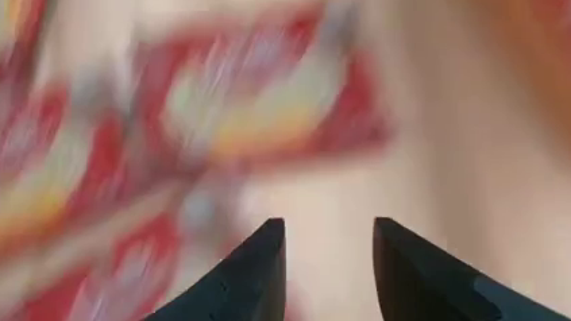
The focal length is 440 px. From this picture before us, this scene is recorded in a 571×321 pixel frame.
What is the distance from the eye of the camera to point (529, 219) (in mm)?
246

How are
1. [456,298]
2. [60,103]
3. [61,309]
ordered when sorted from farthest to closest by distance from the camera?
[60,103] > [61,309] > [456,298]

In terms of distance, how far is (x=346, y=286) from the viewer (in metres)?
0.247

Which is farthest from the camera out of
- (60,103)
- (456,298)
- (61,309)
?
(60,103)

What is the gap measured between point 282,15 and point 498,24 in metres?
0.147

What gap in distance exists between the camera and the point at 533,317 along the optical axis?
0.060 m

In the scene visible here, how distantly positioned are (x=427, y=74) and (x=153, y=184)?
190mm

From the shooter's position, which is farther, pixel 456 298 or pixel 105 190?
pixel 105 190

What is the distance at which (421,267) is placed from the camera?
3.02 inches

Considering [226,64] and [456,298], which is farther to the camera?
[226,64]

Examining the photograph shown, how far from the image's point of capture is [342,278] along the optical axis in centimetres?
24.9

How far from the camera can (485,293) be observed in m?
0.067

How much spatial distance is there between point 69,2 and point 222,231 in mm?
225

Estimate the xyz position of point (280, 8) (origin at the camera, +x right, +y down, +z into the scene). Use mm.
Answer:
(-4, -109, 314)

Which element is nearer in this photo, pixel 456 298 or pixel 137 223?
pixel 456 298

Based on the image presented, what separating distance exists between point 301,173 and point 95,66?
17.3 centimetres

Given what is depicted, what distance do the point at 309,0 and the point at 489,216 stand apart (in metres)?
0.189

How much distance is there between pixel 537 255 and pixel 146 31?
296mm

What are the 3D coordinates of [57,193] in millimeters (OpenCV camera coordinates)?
(-145, 21, 280)

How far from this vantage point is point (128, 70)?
12.33 inches

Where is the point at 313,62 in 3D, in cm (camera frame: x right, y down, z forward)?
(1.9, -6.5, 29.1)

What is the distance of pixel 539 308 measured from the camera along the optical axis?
2.48 inches

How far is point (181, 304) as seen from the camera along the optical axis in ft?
0.209
